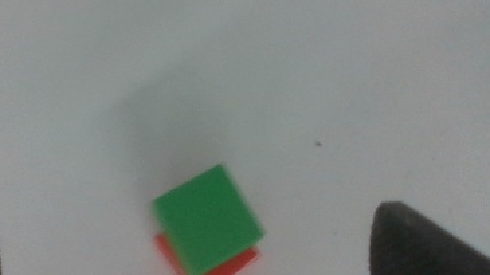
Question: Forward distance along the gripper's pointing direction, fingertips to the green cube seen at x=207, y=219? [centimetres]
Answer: 20.5 centimetres.

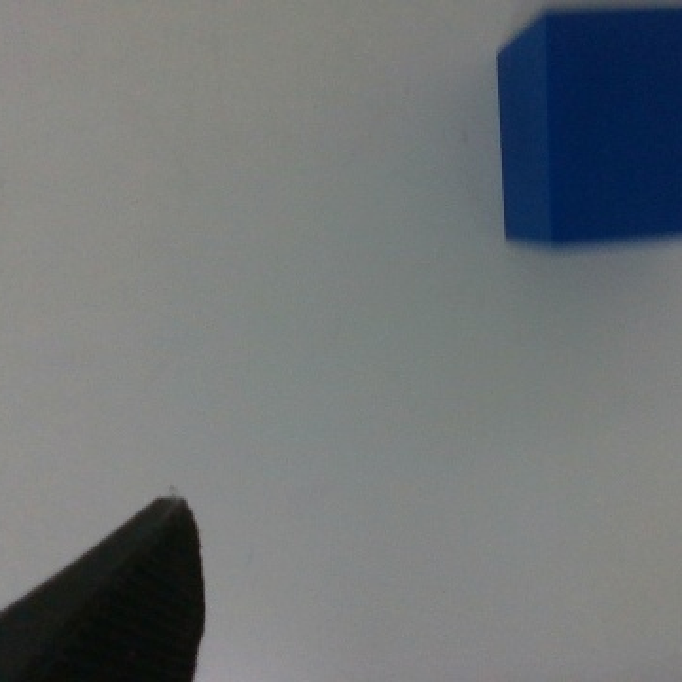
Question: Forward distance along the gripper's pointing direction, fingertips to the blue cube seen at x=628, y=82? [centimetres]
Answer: 10.1 centimetres.

